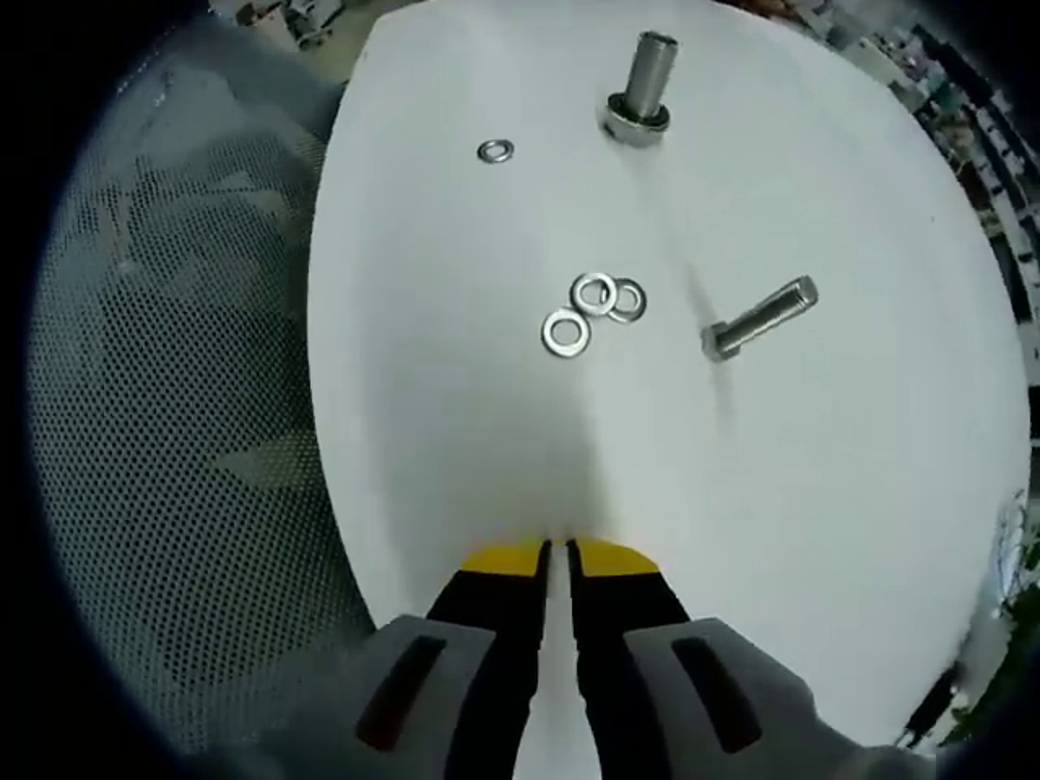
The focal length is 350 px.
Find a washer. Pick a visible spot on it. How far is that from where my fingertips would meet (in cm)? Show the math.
Where the fingertips would meet: at (573, 530), depth ≈ 12.8 cm
Washer: at (564, 316), depth ≈ 13.7 cm
Ahead = object depth − fingertip depth = 13.7 − 12.8 = 0.9 cm
Right of the fingertips ≈ -0.3 cm
Down from the fingertips ≈ -8.5 cm
Straight-line distance = √(ahead² + right² + down²) = √(0.9² + (-0.3)² + (-8.5)²) = 8.6 cm
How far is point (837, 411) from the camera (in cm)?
12.9
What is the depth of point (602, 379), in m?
0.133
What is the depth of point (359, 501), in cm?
12.7
